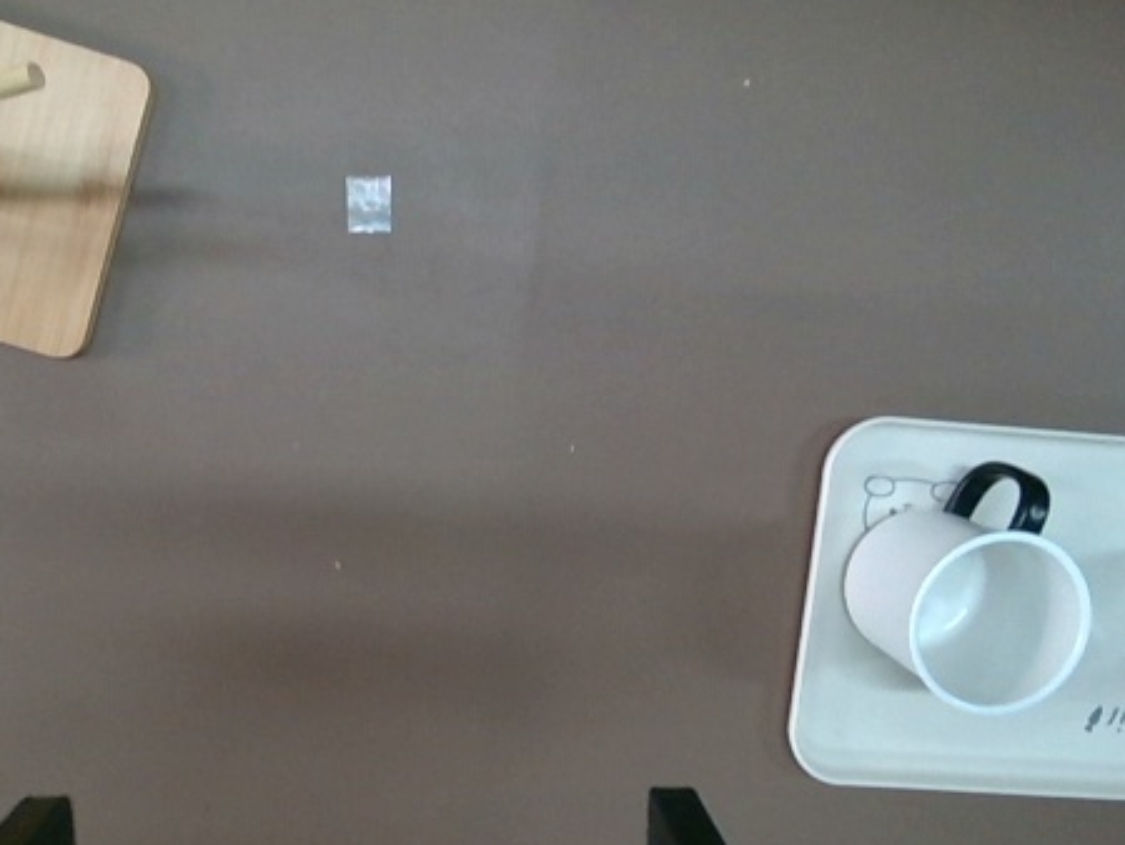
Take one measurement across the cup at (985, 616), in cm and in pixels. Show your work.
Actual size ≈ 11.0 cm
Edge pixels: (925, 511), (1034, 702)
Apparent size = sqrt((1034 - 925)^2 + (702 - 511)^2) = 220 px
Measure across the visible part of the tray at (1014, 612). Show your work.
Actual size ≈ 22.3 cm
Edge pixels: (1003, 794), (1026, 428)
Apparent size = sqrt((1026 - 1003)^2 + (794 - 428)^2) = 367 px
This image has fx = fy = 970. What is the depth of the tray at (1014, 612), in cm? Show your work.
Distance = focal length * actual size / apparent size = 970 * 22.3 / 367 = 58.9 cm
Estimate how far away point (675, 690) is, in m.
0.570
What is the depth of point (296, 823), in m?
0.569
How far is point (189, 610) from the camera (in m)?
0.550
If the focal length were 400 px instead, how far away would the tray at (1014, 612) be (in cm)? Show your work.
Distance = focal length * actual size / apparent size = 400 * 22.3 / 367 = 24.3 cm
